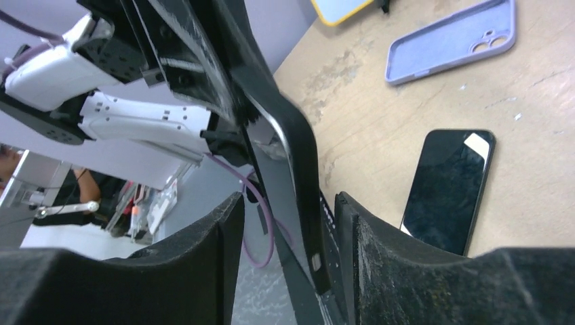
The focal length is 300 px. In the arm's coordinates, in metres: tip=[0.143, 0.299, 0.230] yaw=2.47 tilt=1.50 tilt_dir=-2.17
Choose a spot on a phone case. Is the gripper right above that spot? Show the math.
Phone case: at (472, 35)
Where the gripper would land: (460, 268)
Error right in the picture ≈ 0.093 m
Error up in the picture ≈ 0.250 m
Picture right, in the arm's axes = (cos(yaw), sin(yaw)) = (cos(2.47), sin(2.47)) = (-0.783, 0.622)
Picture up, in the arm's axes = (-sin(yaw), cos(yaw)) = (-0.622, -0.783)
Move = error right × picture right + error up × picture up = 0.093 × (-0.783, 0.622) + 0.250 × (-0.622, -0.783) = (-0.228, -0.138) m
Goal = tip + move = (0.143, 0.299) + (-0.228, -0.138) = (-0.085, 0.161) m
Distance to move = √((-0.228)² + (-0.138)²) = 0.267 m
Lined up (within 0.02 m)? 0.267 ≥ 0.02, so no
